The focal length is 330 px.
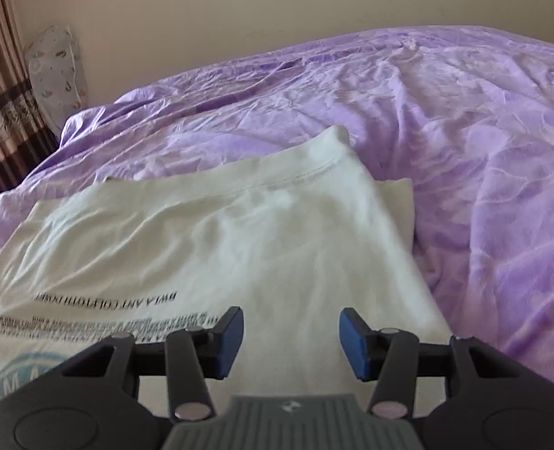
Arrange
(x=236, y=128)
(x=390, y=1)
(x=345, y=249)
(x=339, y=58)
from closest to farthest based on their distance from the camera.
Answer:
(x=345, y=249) < (x=236, y=128) < (x=339, y=58) < (x=390, y=1)

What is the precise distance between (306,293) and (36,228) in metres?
0.417

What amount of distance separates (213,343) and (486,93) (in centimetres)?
44.9

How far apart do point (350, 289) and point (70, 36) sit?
209.8 cm

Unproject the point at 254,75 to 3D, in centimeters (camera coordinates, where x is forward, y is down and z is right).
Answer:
(78.8, -37.6, -5.9)

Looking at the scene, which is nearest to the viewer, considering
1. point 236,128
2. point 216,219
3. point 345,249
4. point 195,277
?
point 345,249

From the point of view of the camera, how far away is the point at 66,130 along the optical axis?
0.766m

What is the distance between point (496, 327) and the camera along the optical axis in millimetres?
141

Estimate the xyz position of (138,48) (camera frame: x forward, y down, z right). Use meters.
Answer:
(1.569, -0.986, -0.779)

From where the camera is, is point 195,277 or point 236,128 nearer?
point 195,277

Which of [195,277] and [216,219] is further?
[216,219]

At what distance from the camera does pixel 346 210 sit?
259mm

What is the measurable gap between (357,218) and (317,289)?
0.071 meters

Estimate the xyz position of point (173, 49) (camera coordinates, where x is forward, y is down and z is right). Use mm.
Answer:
(1583, -953, -571)

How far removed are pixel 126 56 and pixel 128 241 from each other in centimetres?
175.6

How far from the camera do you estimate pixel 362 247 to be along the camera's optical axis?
0.719 feet

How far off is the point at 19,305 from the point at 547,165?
0.505m

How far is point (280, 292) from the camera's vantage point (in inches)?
8.60

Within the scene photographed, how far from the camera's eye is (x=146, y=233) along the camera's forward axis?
318mm

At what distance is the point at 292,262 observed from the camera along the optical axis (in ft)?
0.776

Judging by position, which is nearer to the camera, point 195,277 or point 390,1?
point 195,277

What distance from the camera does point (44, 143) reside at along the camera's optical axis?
1.530 metres

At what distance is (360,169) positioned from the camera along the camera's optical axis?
0.934 ft
